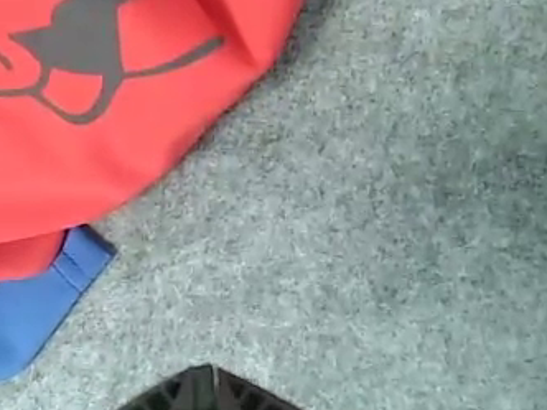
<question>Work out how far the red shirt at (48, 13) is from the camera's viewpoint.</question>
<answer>18.3cm</answer>
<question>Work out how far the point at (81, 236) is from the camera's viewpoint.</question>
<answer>25.2cm</answer>
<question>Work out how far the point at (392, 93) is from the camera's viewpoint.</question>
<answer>25.1cm</answer>
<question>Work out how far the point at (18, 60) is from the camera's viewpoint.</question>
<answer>19.3cm</answer>
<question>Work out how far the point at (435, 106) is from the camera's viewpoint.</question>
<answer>24.9cm</answer>
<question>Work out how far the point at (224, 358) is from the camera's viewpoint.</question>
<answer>24.8cm</answer>
